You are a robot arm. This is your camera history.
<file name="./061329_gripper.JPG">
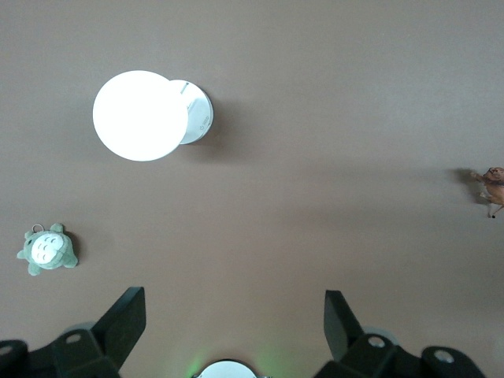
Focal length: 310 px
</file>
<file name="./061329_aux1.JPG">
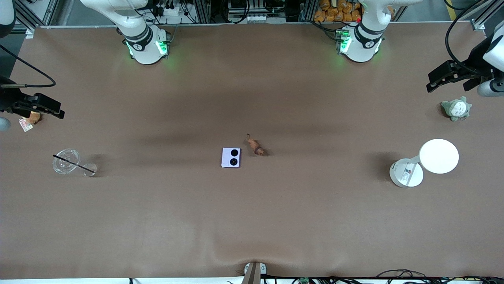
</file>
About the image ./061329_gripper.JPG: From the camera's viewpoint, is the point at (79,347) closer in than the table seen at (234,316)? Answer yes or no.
Yes
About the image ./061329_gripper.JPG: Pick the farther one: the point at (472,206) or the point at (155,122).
point at (472,206)
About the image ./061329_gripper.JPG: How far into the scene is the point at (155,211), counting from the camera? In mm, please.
632
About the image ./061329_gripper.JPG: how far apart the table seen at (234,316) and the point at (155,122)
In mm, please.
472
